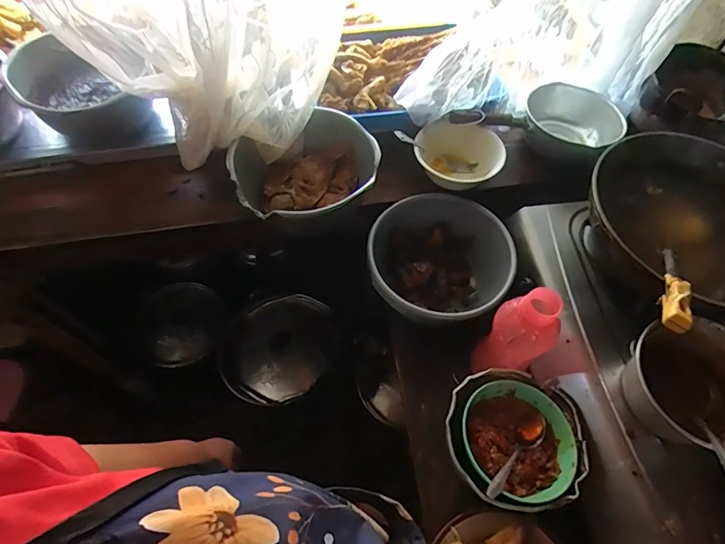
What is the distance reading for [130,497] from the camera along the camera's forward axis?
9.27 inches

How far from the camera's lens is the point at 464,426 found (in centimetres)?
58.9

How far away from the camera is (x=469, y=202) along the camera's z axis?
76.7cm

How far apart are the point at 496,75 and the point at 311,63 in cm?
31.8

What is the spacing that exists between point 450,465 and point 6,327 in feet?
3.768

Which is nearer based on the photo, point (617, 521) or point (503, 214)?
point (617, 521)

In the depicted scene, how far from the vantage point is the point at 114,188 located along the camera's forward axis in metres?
0.785

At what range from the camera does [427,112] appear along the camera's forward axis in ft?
2.529

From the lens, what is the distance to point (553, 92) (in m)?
0.846

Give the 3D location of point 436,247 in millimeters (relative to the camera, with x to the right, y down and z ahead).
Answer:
(138, -47, 815)

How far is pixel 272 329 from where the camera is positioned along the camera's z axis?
1.383m

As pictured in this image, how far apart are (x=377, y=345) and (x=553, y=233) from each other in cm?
66.0

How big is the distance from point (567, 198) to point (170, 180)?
709mm

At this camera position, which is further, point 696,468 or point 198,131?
point 198,131

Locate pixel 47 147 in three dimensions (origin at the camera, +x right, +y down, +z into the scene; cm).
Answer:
(-54.8, -21.6, 75.9)

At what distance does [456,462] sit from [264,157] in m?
0.557

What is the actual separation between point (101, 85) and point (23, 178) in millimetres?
212

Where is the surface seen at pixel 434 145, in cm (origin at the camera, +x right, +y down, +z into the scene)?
(13.5, -23.6, 81.2)

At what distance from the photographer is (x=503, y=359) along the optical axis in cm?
60.4

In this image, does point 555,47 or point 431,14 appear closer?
point 555,47

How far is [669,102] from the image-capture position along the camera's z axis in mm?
754

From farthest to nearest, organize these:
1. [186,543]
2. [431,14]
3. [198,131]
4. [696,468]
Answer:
[431,14]
[198,131]
[696,468]
[186,543]

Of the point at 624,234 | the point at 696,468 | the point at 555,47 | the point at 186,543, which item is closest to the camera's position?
the point at 186,543
